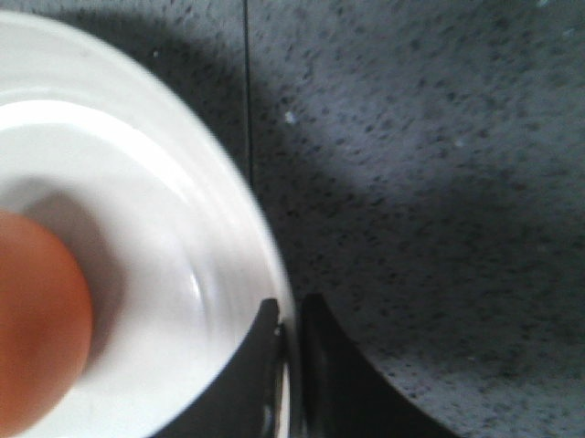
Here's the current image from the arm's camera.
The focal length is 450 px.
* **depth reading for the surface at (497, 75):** 14 centimetres
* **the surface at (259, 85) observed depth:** 15 centimetres
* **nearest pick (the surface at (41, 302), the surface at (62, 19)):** the surface at (41, 302)
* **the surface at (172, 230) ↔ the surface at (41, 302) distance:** 4 centimetres
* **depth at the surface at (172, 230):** 16 centimetres
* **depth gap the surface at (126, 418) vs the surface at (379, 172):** 2 centimetres
